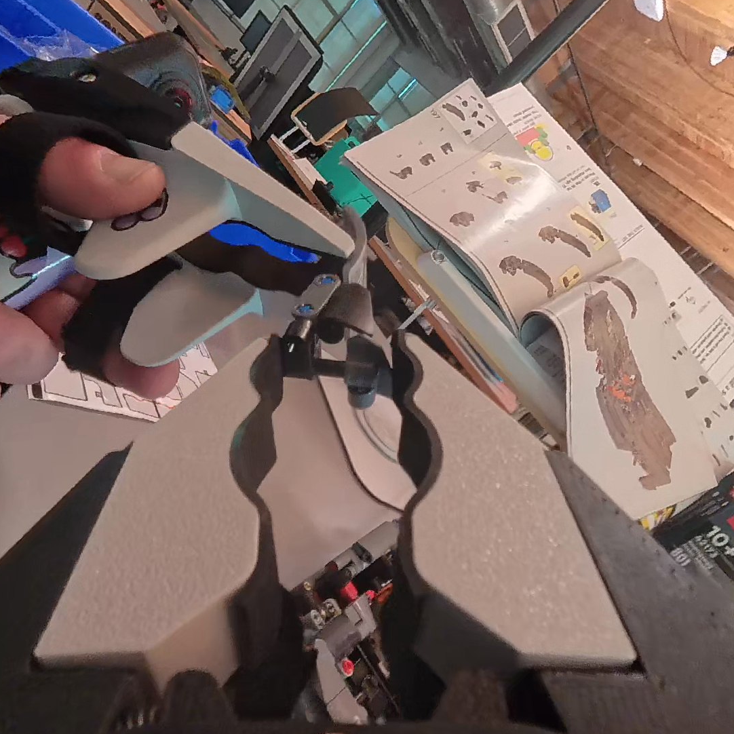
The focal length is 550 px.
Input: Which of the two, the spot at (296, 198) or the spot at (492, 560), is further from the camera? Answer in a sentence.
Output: That would be the spot at (296, 198).
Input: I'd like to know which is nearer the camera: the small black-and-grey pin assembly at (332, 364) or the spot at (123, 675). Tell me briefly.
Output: Looks like the spot at (123, 675).
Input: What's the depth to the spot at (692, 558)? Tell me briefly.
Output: 55.5 centimetres, roughly.
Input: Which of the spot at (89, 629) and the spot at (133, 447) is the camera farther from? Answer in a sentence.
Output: My answer is the spot at (133, 447).
